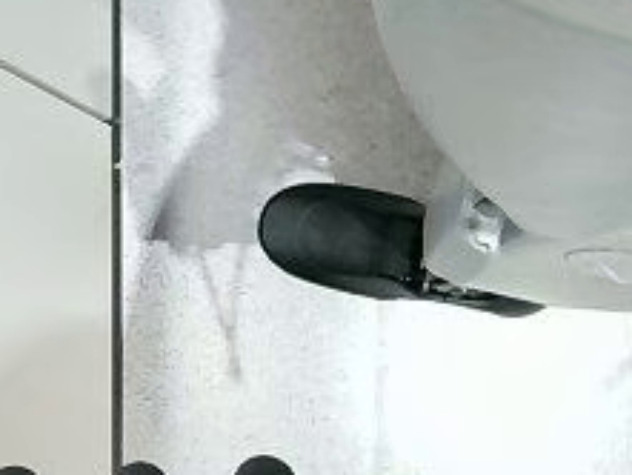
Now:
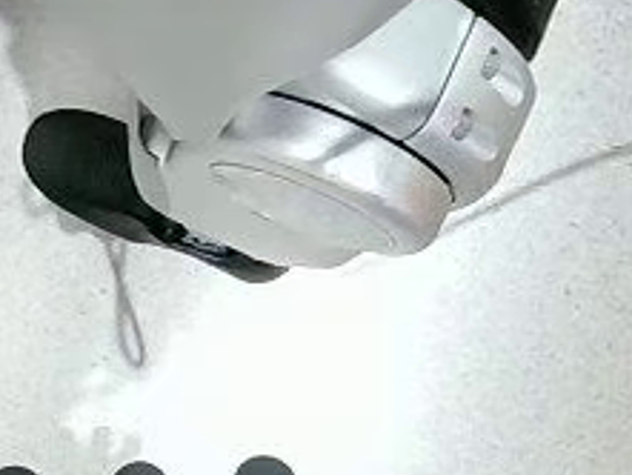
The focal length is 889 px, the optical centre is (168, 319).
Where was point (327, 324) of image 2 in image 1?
[601, 344]
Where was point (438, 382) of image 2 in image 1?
out of view
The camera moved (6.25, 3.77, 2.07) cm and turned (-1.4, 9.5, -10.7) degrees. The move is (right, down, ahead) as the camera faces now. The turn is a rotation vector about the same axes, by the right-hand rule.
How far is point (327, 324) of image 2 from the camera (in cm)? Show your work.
Same point in image 1: (601, 344)
Lens distortion: too large to triangulate
Estimated depth ~ 57.1 cm
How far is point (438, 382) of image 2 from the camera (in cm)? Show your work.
Same point in image 1: out of view, so can't triangulate
Estimated depth ~ 57.6 cm
